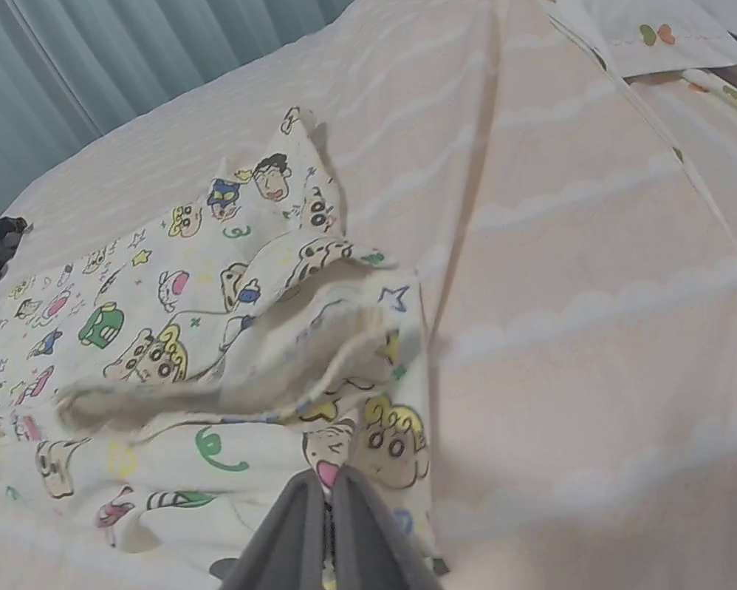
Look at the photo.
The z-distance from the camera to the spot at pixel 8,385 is 296 millimeters.
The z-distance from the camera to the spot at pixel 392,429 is 165 millimeters.
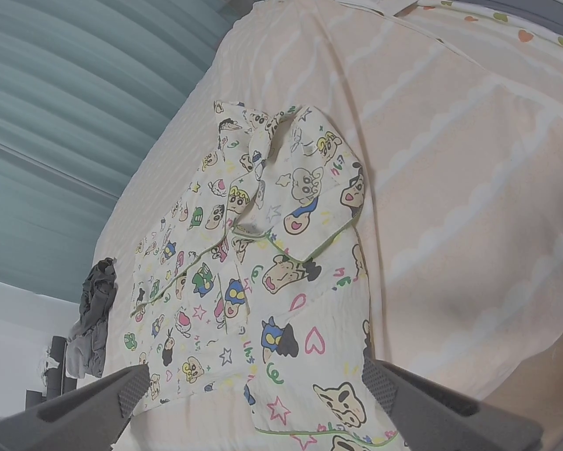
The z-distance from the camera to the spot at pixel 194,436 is 223 millimeters.
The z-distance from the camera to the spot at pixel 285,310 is 202 millimeters.
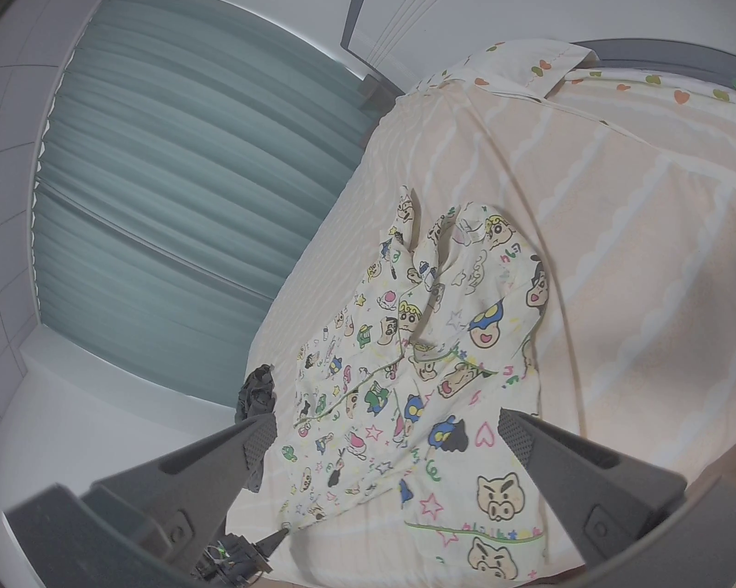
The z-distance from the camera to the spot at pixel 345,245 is 788 millimeters.
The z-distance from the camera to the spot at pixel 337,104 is 1287 millimeters.
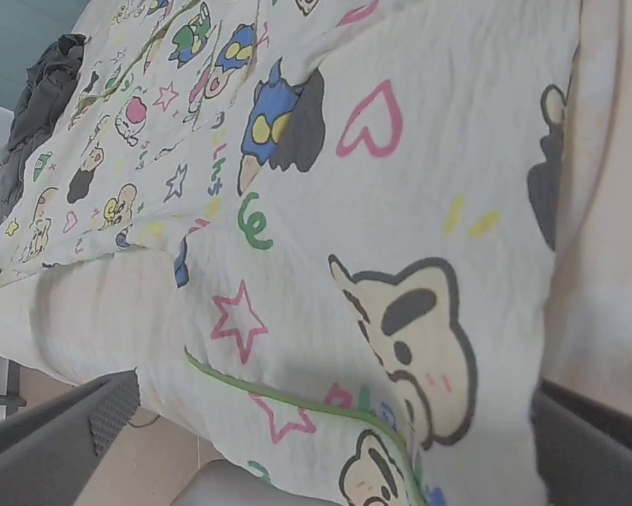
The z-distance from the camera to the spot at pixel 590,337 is 73 millimeters.
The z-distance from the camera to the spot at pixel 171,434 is 867 millimeters.
